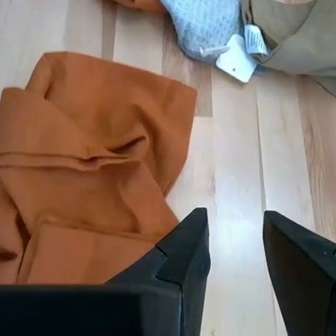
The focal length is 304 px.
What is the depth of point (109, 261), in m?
0.201
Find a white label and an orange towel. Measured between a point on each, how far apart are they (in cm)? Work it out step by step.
White label: pixel (234, 63), depth ≈ 28.9 cm
Orange towel: pixel (59, 168), depth ≈ 19.5 cm
Offset in the image plane ≈ 15.7 cm
Depth offset = 28.9 − 19.5 = 9.4 cm
Total distance = √(offset in the image plane² + depth offset²) = √(15.7² + 9.4²) = 18.3 cm
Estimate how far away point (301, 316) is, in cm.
7.4
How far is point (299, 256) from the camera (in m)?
0.074
